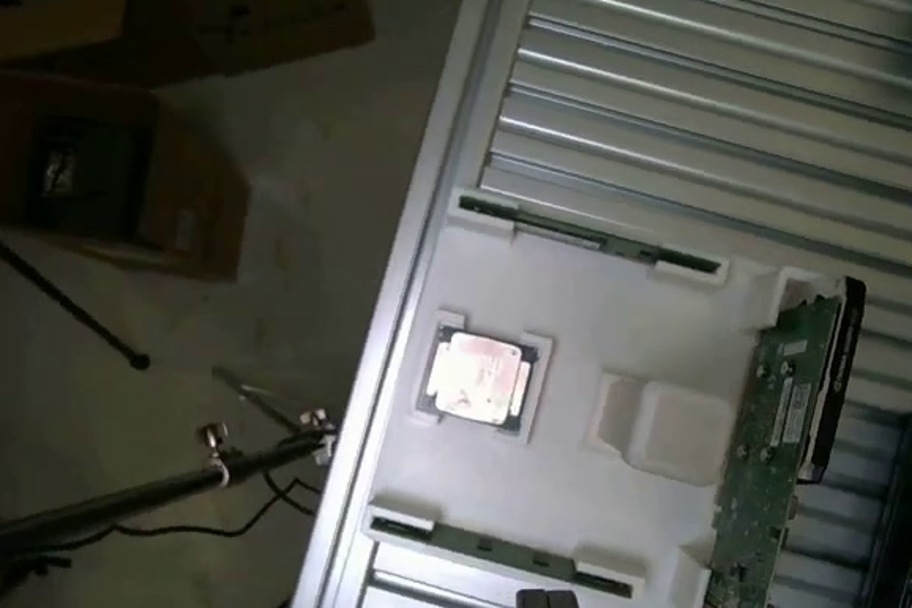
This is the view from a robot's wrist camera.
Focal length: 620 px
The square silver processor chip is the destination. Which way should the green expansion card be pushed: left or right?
left

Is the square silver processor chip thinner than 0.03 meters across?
No.

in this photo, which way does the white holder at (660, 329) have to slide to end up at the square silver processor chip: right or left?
left

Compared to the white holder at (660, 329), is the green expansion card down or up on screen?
down

